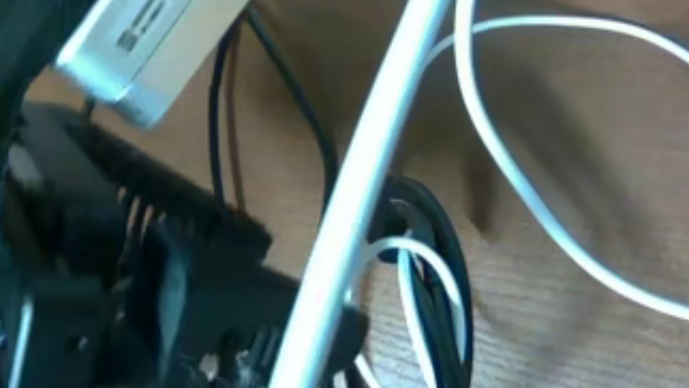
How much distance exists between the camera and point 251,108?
1.021 feet

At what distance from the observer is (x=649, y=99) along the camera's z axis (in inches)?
9.99

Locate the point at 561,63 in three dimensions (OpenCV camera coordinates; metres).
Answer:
(0.075, -0.046, 0.265)

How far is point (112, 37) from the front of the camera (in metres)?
0.113

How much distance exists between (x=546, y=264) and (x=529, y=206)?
2.3 cm

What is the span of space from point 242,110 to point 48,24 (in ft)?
0.674

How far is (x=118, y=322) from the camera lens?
4.94 inches

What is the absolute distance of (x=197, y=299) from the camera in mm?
122

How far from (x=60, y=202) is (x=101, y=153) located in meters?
0.038

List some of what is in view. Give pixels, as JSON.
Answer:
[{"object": "white cable", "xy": [360, 178]}]

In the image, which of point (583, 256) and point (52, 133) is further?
point (583, 256)

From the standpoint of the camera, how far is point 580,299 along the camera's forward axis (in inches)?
10.02

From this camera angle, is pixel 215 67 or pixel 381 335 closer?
pixel 381 335

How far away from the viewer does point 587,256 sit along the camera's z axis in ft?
0.814

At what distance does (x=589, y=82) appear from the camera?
0.261 m

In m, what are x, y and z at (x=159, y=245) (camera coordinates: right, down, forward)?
(-0.036, 0.010, 0.132)

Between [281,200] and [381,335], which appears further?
[281,200]
